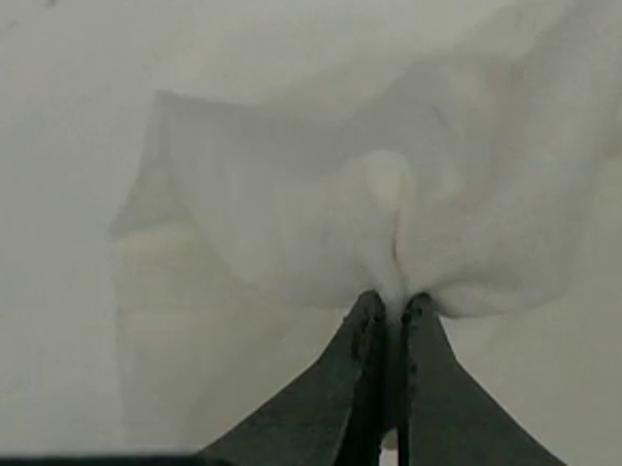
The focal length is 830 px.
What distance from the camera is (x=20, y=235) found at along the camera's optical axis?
0.271m

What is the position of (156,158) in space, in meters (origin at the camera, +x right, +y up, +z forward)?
(-0.046, 0.023, 0.263)

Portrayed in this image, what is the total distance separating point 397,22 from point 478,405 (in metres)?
0.174

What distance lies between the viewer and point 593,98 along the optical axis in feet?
0.747

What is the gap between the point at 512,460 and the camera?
80 mm

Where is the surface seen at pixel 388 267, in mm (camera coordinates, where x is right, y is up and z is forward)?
(16, -7, 167)

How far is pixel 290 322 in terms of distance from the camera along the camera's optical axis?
0.828 ft

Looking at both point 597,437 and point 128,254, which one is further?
point 128,254

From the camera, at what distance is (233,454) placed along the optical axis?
0.271 feet

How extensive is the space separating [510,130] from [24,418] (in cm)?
17.0

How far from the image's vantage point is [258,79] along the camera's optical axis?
0.258 m

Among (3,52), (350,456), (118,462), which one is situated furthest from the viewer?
(3,52)

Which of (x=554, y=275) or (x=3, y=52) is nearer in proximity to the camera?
(x=554, y=275)

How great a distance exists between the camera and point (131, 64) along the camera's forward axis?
26.7cm

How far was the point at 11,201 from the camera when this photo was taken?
27.2 centimetres

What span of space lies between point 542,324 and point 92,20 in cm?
16.7

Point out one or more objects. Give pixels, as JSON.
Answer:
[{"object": "shirt", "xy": [444, 156]}]

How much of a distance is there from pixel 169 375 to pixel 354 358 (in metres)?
0.154
